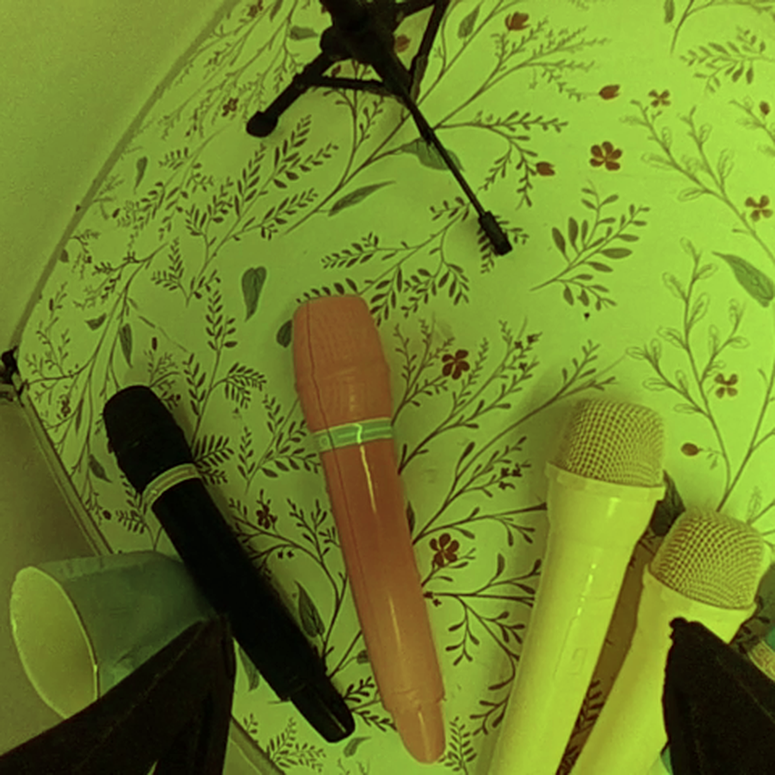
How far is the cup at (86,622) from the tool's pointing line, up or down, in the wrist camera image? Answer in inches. down: 3.7 inches
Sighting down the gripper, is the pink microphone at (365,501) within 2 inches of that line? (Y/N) N
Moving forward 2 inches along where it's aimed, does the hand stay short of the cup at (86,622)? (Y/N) Y
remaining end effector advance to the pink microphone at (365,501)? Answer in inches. about 5.1 inches
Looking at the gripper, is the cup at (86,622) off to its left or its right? left
